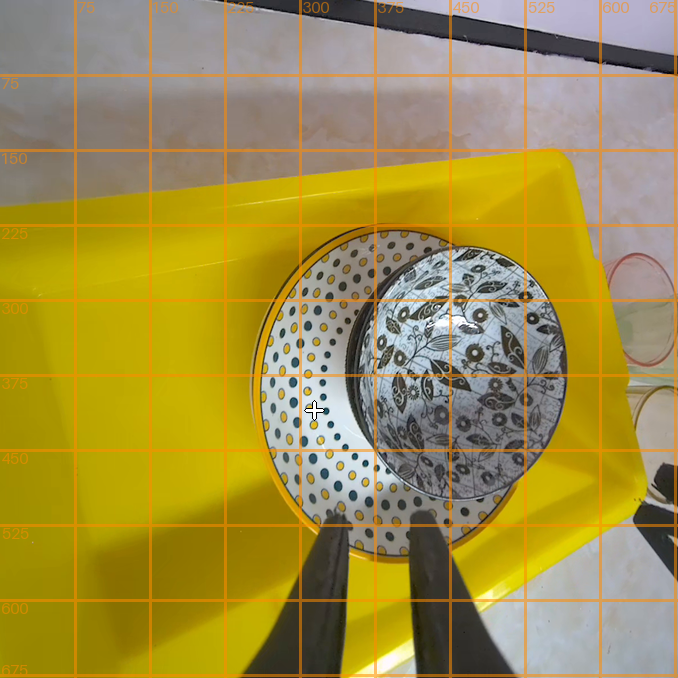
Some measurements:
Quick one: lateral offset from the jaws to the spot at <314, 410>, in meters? My estimate is 0.038 metres left.
